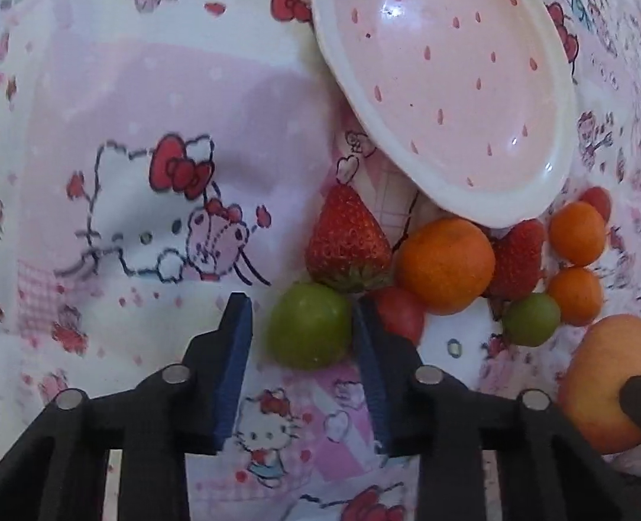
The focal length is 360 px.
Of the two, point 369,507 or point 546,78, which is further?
point 546,78

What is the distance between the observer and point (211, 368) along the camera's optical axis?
0.282 feet

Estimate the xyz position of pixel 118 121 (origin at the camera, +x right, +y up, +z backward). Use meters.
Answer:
(-0.064, 0.043, -0.096)

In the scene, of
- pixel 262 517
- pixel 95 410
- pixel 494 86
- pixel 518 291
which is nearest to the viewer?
pixel 95 410

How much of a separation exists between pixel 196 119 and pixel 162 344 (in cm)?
8.0

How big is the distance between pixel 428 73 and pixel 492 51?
6.8cm

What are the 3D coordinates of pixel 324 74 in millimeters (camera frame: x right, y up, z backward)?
(2, 71, -128)

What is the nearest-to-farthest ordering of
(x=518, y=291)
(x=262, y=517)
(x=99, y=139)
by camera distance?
(x=99, y=139) < (x=262, y=517) < (x=518, y=291)

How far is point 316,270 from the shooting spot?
0.132 m

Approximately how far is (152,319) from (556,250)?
237 mm

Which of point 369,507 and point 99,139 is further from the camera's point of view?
point 369,507

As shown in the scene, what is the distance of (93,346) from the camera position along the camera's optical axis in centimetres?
11.3

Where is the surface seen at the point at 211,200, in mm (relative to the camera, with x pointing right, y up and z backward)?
(-38, 21, -123)

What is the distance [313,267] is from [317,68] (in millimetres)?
76

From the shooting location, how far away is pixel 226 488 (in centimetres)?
10.8

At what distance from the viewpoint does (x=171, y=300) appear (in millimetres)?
122

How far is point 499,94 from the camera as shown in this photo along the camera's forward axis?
0.191 m

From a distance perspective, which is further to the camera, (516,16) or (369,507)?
(516,16)

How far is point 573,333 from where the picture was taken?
0.222 meters

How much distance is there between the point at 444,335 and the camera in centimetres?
16.6

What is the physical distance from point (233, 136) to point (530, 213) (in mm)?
156

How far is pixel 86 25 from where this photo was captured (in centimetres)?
8.6

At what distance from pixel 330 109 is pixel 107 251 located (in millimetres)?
99
